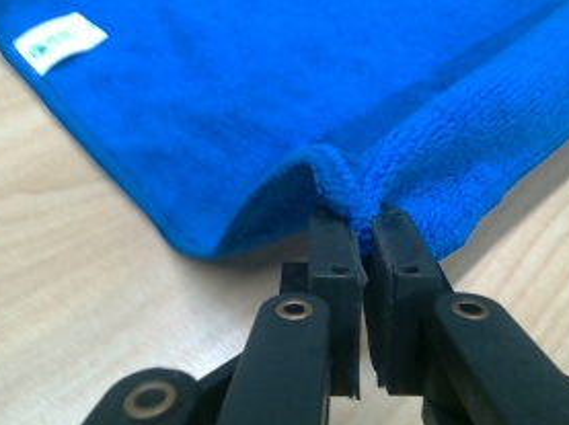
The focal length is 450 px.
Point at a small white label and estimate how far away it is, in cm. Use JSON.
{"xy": [64, 35], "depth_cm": 19.9}
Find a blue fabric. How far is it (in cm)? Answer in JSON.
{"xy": [290, 89], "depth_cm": 20.1}
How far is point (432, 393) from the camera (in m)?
0.07
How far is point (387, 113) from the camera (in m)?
0.20
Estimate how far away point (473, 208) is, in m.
0.16
